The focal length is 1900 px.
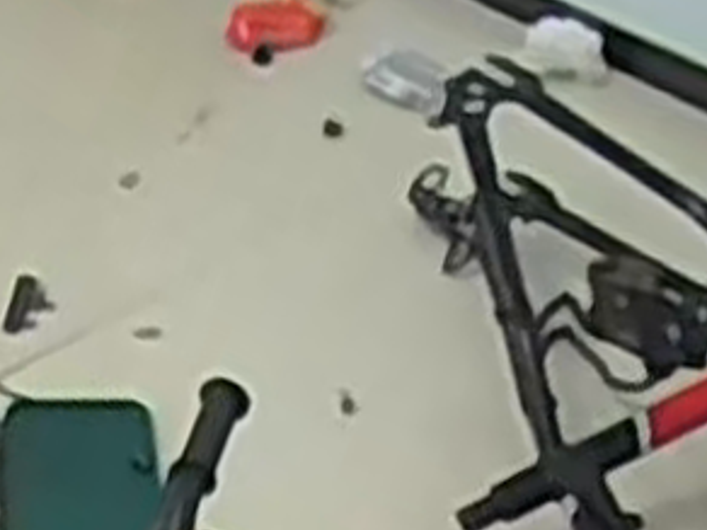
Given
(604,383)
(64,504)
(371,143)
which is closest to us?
(64,504)

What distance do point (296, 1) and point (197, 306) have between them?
1.670 ft

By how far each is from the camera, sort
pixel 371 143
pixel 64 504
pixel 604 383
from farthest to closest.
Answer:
pixel 371 143
pixel 604 383
pixel 64 504

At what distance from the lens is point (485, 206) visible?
160.6 cm

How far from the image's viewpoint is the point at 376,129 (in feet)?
6.112

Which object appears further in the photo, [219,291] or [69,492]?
[219,291]

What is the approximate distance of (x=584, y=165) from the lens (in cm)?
154.5

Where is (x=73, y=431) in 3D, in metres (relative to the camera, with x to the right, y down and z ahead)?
(-0.223, 0.133, 1.506)

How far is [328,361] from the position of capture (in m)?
1.634

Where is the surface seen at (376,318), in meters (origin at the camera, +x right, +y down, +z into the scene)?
(0.020, 0.047, 1.676)

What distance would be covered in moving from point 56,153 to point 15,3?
0.228 m

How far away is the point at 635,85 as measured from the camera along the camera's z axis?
1.921 meters

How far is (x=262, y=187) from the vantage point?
1.809 m

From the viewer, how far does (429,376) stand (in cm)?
166.3

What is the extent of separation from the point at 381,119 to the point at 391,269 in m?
0.213

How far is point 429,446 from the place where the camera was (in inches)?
64.87

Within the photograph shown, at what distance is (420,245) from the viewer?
1.744 metres

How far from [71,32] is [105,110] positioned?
0.104 metres

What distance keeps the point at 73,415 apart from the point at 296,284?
0.859 feet

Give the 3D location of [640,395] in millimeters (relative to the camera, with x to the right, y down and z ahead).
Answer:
(236, 108, 1563)

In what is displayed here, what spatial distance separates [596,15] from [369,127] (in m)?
0.288

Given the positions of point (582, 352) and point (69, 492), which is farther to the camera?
point (582, 352)

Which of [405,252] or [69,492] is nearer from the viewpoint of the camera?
[69,492]
